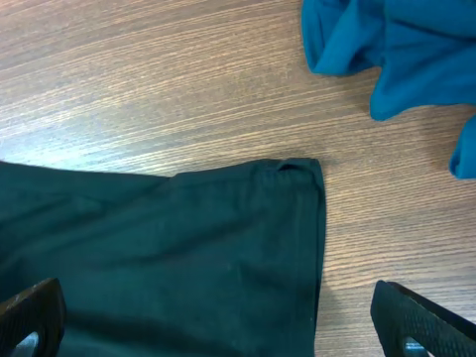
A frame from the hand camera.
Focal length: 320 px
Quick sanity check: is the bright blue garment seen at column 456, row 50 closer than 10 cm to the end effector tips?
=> Nope
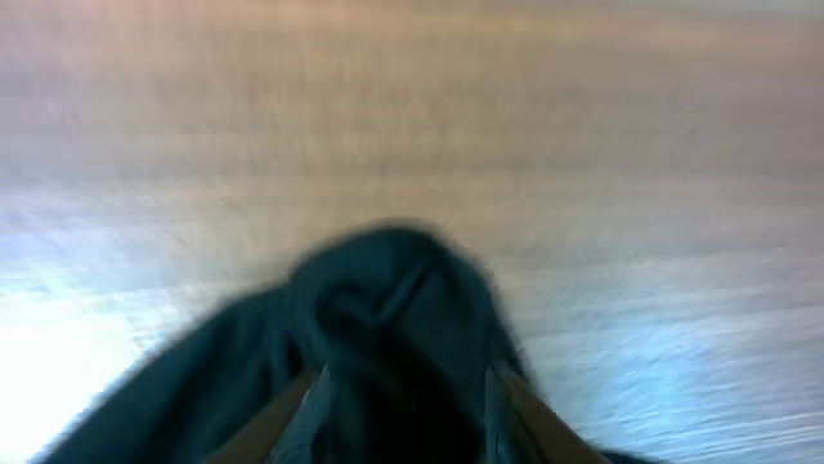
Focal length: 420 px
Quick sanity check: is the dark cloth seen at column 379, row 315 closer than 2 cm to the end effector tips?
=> Nope
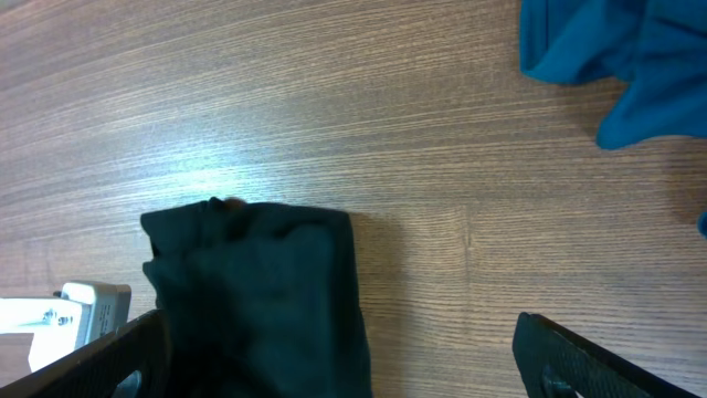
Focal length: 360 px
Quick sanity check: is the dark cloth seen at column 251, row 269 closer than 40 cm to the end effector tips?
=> Yep
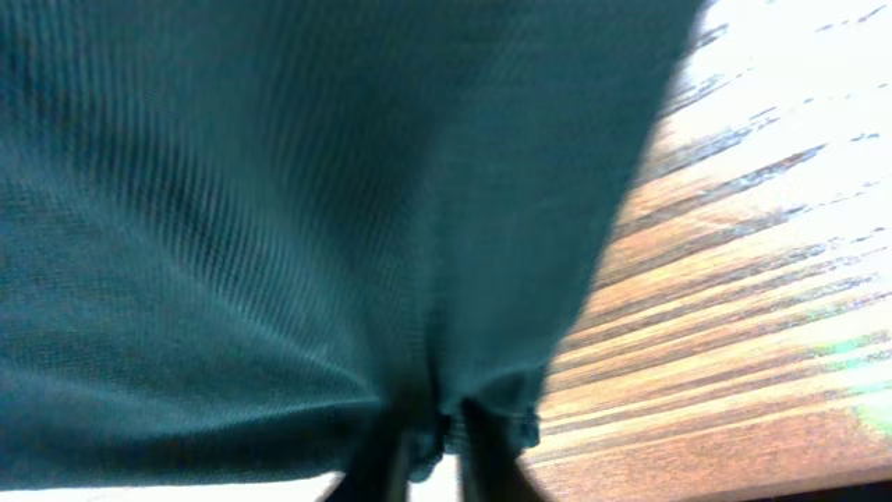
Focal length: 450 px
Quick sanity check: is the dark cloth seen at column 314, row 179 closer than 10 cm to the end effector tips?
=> Yep
